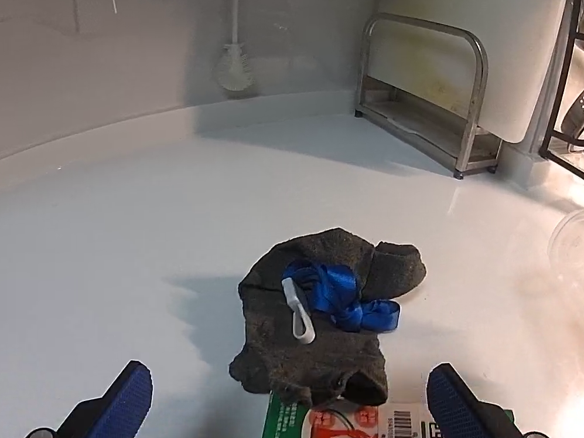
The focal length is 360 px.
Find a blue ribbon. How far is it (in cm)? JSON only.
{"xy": [337, 292], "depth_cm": 19.3}
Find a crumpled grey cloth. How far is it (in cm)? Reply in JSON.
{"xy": [320, 343], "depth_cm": 19.4}
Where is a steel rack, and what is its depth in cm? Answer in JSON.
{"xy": [421, 125], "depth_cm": 43.5}
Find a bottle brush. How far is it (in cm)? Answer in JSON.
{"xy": [236, 48], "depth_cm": 39.3}
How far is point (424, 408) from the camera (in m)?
0.148
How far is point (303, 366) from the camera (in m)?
0.179
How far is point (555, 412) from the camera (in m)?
0.166
